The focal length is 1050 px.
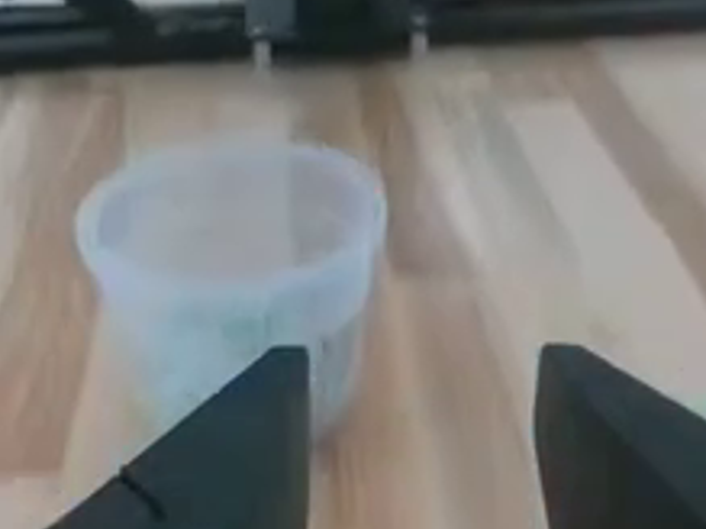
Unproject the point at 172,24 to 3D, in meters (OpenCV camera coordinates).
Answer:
(-0.129, -0.171, 0.730)

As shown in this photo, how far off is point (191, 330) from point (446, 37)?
460 mm

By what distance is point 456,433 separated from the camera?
0.389 m

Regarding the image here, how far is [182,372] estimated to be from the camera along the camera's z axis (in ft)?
1.144

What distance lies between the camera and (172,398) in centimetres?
36.3

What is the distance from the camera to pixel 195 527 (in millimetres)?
68

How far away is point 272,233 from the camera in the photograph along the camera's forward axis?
0.402 metres

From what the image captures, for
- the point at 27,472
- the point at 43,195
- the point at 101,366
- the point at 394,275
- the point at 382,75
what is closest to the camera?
the point at 27,472

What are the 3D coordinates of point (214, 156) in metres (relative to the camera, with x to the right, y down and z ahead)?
(-0.053, -0.041, 0.395)

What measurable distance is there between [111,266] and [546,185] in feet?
0.937

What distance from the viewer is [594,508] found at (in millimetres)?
89

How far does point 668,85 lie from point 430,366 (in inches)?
12.93

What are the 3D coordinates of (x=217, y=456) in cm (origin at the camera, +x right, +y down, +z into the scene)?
(-1.0, 1.4, 7.8)

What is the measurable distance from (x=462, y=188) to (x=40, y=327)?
22.6 cm

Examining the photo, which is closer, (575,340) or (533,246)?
(575,340)

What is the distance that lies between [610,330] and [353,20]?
34.6cm

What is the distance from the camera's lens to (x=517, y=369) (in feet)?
1.376

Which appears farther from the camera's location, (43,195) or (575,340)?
(43,195)

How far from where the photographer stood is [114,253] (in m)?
0.354

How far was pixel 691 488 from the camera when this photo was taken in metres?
0.074

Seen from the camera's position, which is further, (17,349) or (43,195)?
(43,195)

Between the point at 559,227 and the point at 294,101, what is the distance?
0.218 meters

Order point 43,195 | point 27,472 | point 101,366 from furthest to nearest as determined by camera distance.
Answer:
point 43,195, point 101,366, point 27,472
